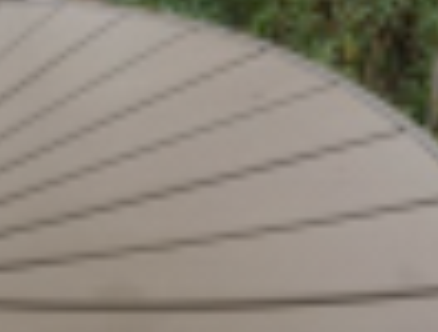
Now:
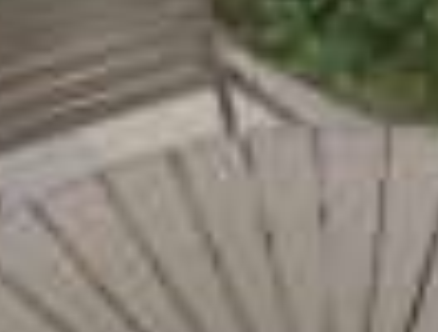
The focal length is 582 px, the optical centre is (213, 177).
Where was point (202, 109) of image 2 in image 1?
hidden
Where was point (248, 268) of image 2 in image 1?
out of view
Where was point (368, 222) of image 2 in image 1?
out of view
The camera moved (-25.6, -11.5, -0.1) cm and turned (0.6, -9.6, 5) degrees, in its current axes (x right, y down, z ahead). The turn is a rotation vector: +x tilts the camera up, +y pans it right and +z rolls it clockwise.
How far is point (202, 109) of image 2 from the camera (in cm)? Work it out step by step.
Match in image 1: hidden, so can't triangulate
Depth ~ 223.9 cm
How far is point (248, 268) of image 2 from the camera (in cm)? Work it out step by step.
Match in image 1: out of view, so can't triangulate
Depth ~ 45.5 cm
